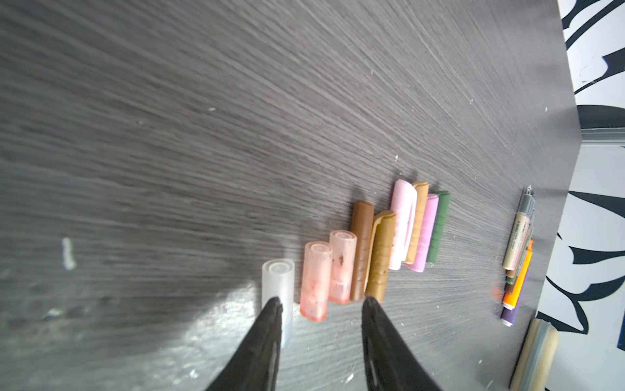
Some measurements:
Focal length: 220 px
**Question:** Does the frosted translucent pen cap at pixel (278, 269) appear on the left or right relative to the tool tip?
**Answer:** Should be left.

